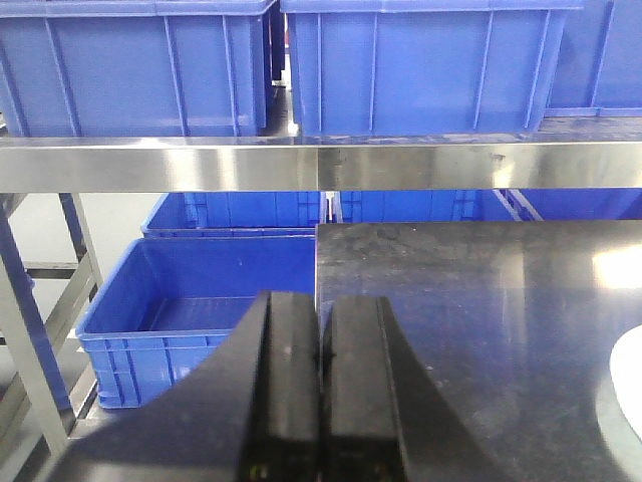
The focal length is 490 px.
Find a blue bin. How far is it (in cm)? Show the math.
Position in the image: (384, 67)
Edge pixels: (292, 67), (554, 67)
Span in the image = 554 − 292 = 262 px
Actual span ≈ 31.7 cm
Depth = focal length × actual span ÷ span in the image = 490 × 31.7 ÷ 262 = 59.3 cm
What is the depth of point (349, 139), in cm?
62.1
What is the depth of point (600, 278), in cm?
50.9
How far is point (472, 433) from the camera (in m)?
0.35
